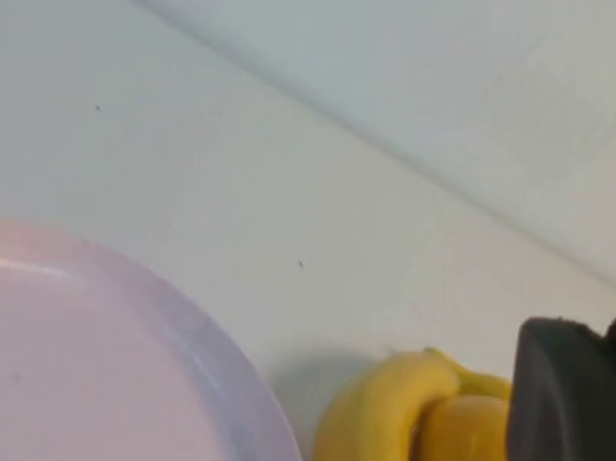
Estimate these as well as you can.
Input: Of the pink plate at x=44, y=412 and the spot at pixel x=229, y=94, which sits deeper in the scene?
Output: the spot at pixel x=229, y=94
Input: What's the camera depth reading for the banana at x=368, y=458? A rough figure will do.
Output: about 38 cm
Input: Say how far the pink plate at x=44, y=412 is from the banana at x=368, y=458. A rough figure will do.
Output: about 13 cm
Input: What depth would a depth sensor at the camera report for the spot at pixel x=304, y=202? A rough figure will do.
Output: about 62 cm
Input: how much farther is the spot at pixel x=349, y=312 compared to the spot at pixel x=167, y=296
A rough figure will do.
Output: about 12 cm
